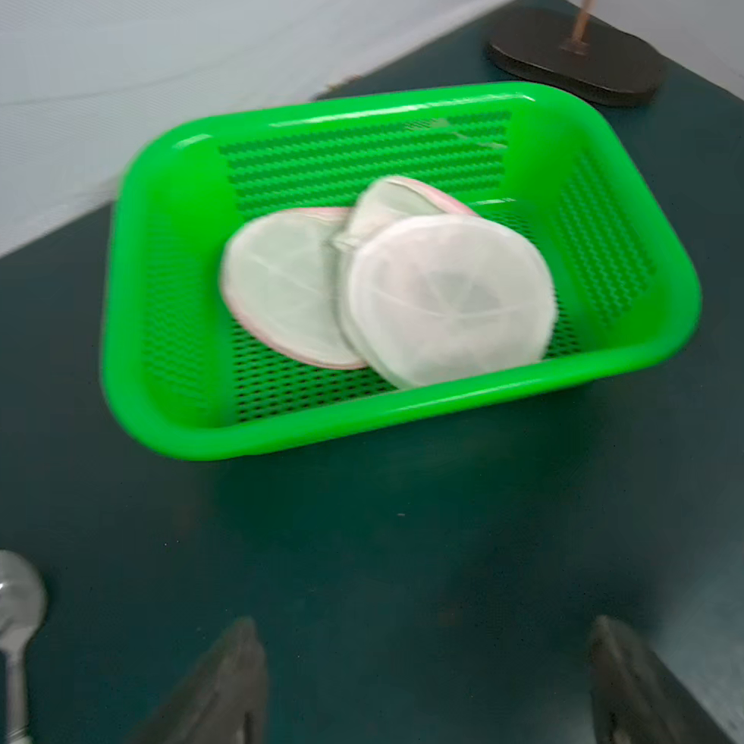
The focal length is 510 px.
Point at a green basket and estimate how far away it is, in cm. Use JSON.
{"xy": [516, 148], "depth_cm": 45.9}
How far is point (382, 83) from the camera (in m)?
0.593
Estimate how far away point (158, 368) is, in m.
0.314
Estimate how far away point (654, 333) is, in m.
0.335
